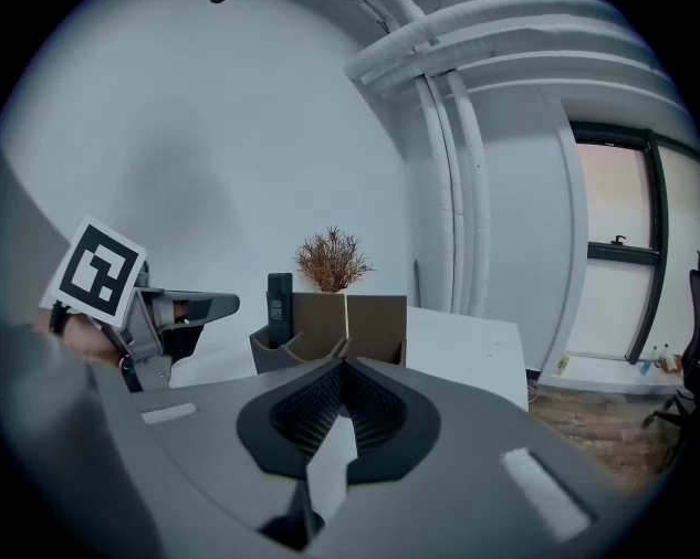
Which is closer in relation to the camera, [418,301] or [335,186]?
[335,186]

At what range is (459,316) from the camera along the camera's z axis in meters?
0.433

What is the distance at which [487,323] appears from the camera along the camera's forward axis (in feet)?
1.221

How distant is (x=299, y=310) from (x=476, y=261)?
3.050ft

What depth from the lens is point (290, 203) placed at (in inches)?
20.07

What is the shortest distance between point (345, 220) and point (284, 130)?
16.54 inches

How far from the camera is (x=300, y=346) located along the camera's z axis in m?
0.252

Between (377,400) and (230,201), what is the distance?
21.15 inches

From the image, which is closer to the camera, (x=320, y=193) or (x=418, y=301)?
(x=320, y=193)

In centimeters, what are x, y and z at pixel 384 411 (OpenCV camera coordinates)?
(1.7, 6.4, 6.8)

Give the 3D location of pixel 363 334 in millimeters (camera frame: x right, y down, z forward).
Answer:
(19, 77, 228)

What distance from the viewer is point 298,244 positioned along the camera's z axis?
21.57 inches

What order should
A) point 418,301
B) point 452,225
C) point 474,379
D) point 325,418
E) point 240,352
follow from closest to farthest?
point 325,418, point 474,379, point 240,352, point 452,225, point 418,301

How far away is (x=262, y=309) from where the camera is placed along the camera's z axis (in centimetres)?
47.9

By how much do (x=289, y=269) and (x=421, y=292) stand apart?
1.053 m

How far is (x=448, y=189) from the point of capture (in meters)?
0.759

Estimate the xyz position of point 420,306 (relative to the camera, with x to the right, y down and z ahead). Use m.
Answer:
(0.569, 0.219, 1.280)

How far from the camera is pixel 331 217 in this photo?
0.636 meters

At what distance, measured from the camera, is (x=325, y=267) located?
0.482 meters

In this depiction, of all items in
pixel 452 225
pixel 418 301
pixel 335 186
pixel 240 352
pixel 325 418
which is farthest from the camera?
pixel 418 301

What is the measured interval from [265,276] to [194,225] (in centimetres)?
24.7

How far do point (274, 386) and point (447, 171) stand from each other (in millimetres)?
1070

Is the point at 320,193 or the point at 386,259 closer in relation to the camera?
the point at 320,193
